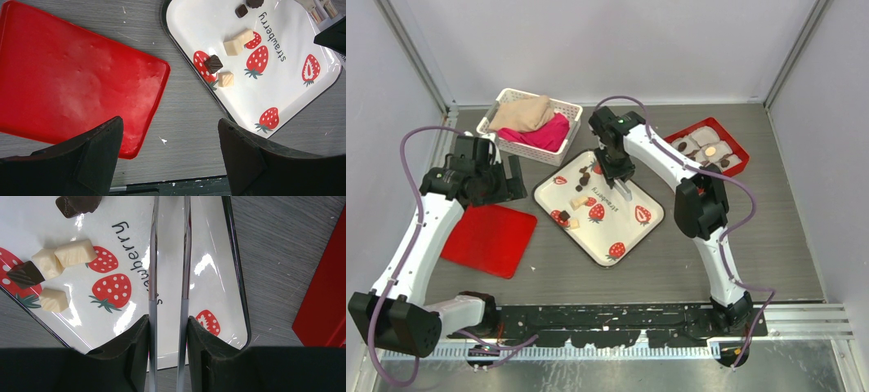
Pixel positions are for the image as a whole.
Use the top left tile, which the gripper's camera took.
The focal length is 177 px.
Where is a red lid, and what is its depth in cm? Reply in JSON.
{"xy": [73, 81], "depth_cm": 29.0}
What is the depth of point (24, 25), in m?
0.254
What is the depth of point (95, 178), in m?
0.097
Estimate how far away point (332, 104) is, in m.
0.427
